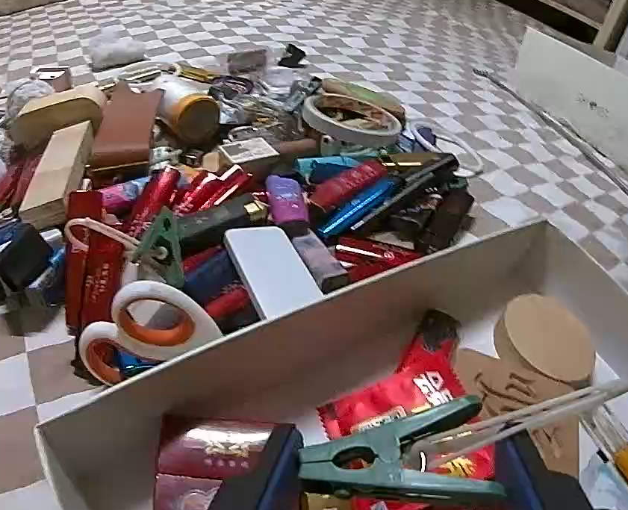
What distance is there between pixel [460, 151] and pixel [50, 413]? (in cm) Roughly is fine. Answer in JSON.

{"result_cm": 43}

Is the gap between the camera and pixel [89, 59] smaller than 30 centimetres? Answer in JSON.

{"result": false}

Along the viewing direction, how far away is pixel [101, 285]? (in cm) Roughly is fine. Answer in JSON.

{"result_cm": 22}

Could you estimate how far pixel [460, 151] is from the camera? (in cm) Roughly is fine. Answer in JSON.

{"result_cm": 45}

how far away is pixel [243, 143] from the camera in this shot
(in cm) Roughly is fine. Answer in JSON.

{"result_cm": 36}

Tell me how far into the scene pixel [564, 19] sits, measured from the camera. (in cm) Roughly is fine. Answer in JSON.

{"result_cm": 127}

Tell me the distance from the camera to pixel [50, 413]. (in cm) Roughly is fine. Answer in JSON.

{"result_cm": 18}

From the camera, how far is pixel [499, 104]? (in cm) Roughly is fine. Answer in JSON.

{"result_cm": 60}

